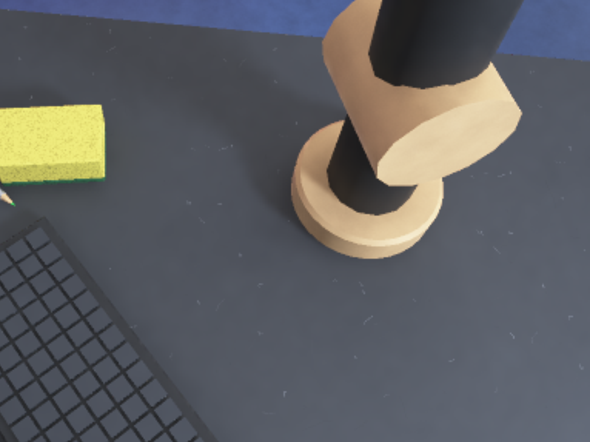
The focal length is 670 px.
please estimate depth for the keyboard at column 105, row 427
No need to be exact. approx. 50 cm
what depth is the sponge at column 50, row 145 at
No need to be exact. approx. 58 cm
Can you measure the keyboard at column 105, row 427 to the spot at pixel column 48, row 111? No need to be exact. approx. 29 cm
